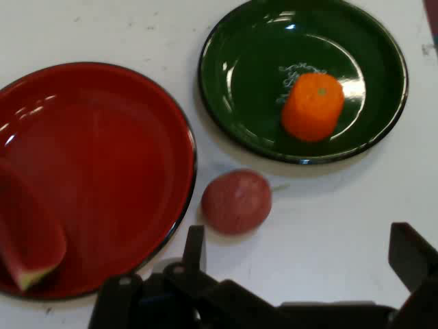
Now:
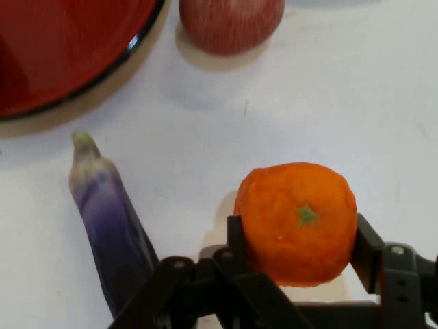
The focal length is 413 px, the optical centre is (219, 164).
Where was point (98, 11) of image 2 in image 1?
[139, 207]
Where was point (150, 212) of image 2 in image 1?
out of view
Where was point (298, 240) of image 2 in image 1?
out of view
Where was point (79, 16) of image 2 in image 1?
[126, 211]
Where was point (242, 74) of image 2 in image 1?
[246, 246]
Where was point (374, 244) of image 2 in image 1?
out of view
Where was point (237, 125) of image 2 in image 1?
[245, 285]
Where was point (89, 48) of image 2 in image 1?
[134, 234]
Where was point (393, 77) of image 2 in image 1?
[352, 244]
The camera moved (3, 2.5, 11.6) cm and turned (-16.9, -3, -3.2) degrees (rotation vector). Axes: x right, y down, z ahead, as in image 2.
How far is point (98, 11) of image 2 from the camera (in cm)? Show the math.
Same point in image 1: (139, 207)
Lens distortion: small
With the camera's turn undone = (139, 207) rotated by (16.9, 3, 3.2) degrees = (162, 80)
Disparity in y = 80 − 11 = 69 px
Pixels from centre = 80 − 164 = -84 px
Depth = (focal length × move down − pixels from centre × move ahead) ÷ disparity = (413 × 2.5 − (-84) × 11.6) ÷ 69 = (1032.5 − (-974.4)) ÷ 69 = 2006.9 ÷ 69 = 29.1 cm
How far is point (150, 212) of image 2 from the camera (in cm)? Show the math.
Same point in image 1: out of view, so can't triangulate
Depth by eye ≈ 27.7 cm
